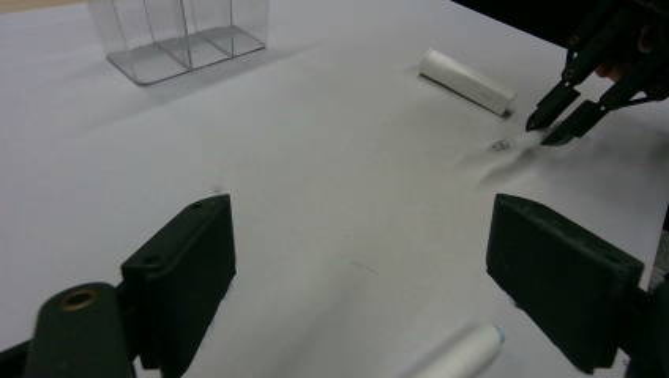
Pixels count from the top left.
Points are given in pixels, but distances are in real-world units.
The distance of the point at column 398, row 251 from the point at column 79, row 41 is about 315 millimetres.
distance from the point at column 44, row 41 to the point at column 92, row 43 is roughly 34 millimetres
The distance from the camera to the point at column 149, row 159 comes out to 209 millimetres.
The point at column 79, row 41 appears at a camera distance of 289 millimetres.
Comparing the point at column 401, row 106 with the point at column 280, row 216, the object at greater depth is the point at column 401, row 106.
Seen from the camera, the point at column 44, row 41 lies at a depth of 280 millimetres.
